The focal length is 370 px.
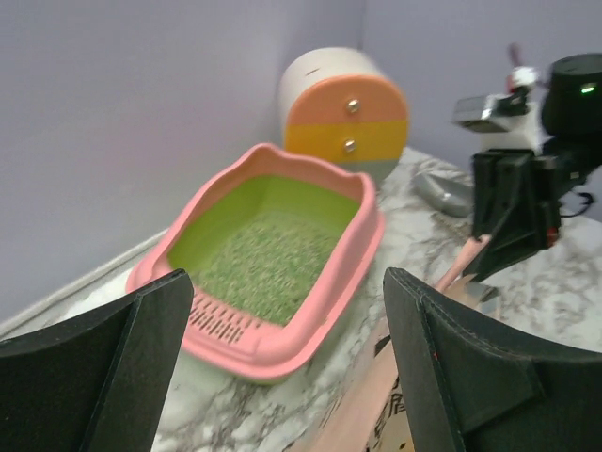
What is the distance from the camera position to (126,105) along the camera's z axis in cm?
53.6

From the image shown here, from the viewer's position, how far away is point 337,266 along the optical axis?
0.458 m

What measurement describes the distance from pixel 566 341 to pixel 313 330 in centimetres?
38.4

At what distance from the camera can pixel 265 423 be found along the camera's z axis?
1.457 feet

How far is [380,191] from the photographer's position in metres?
0.788

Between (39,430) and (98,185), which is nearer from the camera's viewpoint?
(39,430)

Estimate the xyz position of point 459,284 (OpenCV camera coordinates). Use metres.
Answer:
(0.143, 0.050, 0.340)

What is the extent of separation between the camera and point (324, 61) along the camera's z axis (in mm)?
658

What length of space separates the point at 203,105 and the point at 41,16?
0.256m

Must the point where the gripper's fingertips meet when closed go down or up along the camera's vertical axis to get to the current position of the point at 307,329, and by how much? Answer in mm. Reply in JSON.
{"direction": "down", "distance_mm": 95}

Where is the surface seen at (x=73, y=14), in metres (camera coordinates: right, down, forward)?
(-0.276, -0.259, 0.437)

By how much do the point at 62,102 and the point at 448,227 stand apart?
64.8 centimetres

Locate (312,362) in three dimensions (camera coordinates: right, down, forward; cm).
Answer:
(1.1, 17.9, 50.2)

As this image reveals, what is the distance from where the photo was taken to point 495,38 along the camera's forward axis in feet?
2.348

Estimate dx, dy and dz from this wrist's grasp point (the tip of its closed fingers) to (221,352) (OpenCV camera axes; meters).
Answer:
(-0.087, 0.119, 0.266)

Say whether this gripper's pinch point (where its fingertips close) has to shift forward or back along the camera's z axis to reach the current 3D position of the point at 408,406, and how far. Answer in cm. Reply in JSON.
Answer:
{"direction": "back", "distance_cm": 3.2}

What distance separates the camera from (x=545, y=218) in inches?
13.43

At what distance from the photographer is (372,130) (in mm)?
658

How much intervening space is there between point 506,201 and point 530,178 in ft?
0.090

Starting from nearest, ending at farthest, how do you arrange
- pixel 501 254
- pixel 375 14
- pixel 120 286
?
pixel 501 254 < pixel 120 286 < pixel 375 14

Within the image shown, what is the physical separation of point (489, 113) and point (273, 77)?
511 mm

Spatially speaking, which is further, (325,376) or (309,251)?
(309,251)

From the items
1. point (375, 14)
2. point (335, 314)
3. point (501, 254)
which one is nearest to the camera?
point (501, 254)

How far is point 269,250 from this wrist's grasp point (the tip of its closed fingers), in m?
0.496

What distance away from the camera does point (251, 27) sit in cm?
63.9

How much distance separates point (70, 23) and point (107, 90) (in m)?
0.089

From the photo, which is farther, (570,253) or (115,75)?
(570,253)
